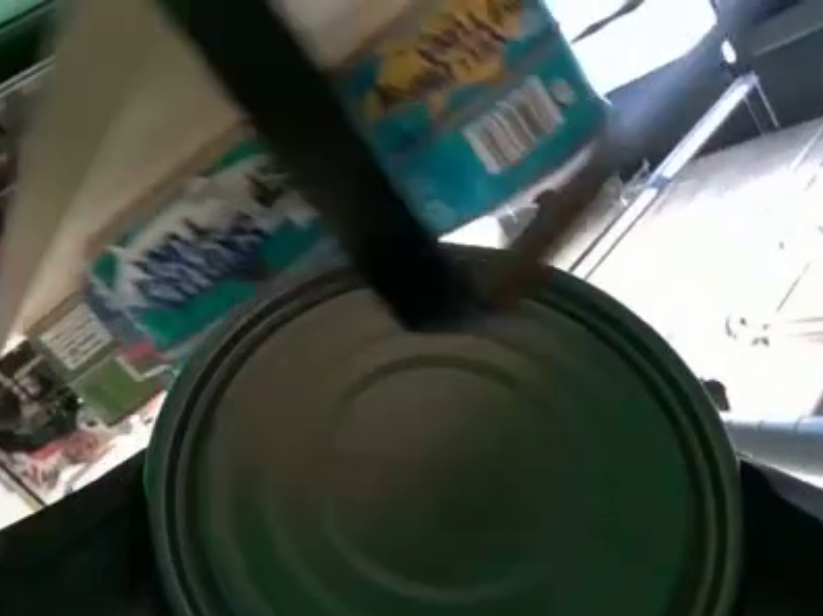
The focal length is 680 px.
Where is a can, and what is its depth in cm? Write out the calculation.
Location: (444, 500)
Endpoints: (148, 507), (739, 507)
Apparent span = 739 - 148 = 591 px
Physical span ~ 7.9 cm
Depth = focal length * physical span / apparent span = 680 * 7.9 / 591 = 9.1 cm
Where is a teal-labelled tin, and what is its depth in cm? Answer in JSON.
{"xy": [455, 148], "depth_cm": 20.8}
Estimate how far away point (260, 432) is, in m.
0.098
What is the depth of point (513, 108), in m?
0.203
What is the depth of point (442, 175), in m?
0.213
